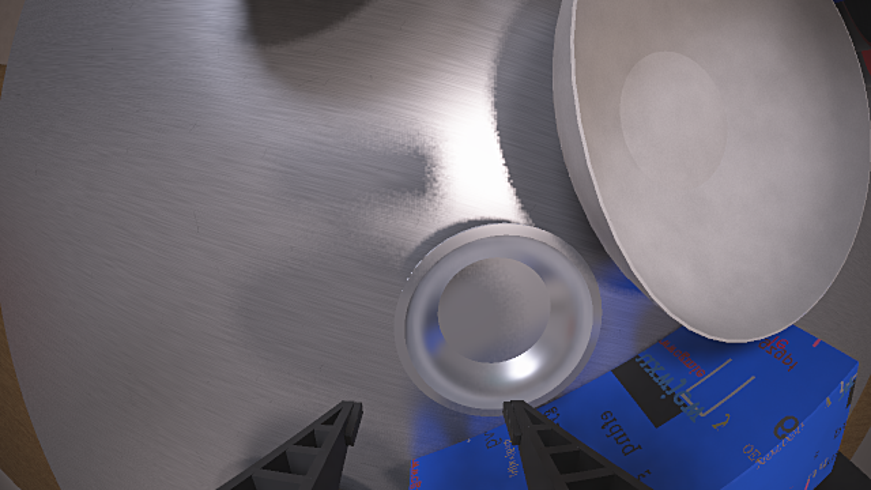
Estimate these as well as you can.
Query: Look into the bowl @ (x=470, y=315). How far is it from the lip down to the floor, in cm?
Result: 1.9
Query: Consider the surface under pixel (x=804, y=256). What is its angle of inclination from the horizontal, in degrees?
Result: 76
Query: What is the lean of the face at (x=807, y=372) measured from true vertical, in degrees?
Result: 0
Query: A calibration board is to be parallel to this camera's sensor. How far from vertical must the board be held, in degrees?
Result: 78
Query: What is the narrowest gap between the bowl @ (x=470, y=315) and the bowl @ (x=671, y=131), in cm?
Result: 1.4
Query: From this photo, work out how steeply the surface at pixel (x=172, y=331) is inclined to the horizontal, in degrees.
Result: 0
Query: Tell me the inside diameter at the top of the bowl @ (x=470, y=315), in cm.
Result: 7.9
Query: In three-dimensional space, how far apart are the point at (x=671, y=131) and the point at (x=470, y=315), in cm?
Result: 13.3
